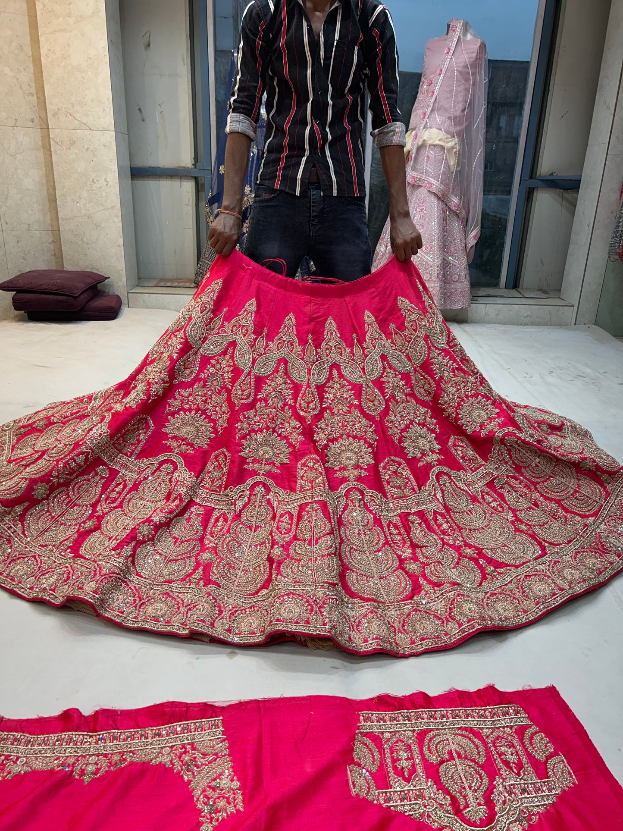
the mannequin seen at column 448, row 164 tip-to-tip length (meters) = 1.42
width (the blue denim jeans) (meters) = 0.40
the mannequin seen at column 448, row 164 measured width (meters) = 0.37
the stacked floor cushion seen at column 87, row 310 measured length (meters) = 0.48
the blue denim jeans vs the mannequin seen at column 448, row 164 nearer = blue denim jeans
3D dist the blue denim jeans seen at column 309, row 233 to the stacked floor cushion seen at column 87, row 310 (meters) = 1.97
